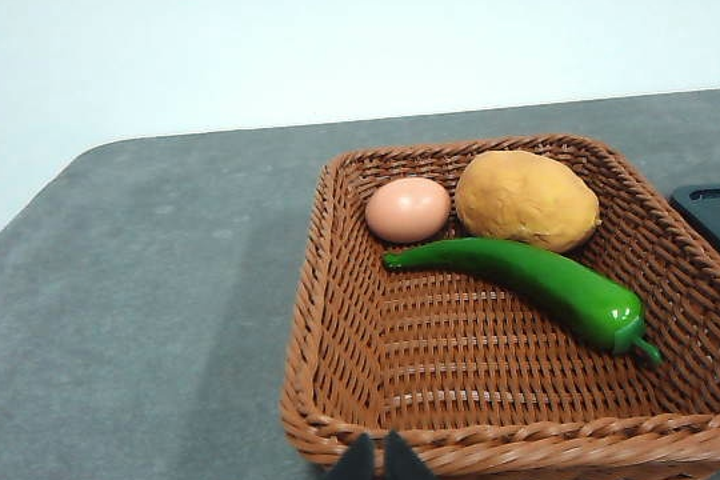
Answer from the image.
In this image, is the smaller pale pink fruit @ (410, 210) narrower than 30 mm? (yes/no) No.
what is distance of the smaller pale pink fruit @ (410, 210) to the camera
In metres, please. 0.397 m or so.
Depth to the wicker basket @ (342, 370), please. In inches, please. Looks like 10.4 in.
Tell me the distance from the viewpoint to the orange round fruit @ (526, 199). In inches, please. Estimated at 14.1 in.
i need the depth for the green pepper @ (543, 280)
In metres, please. Depth: 0.320 m.
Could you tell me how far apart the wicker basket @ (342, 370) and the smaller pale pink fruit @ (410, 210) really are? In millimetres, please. Looks like 164 mm.
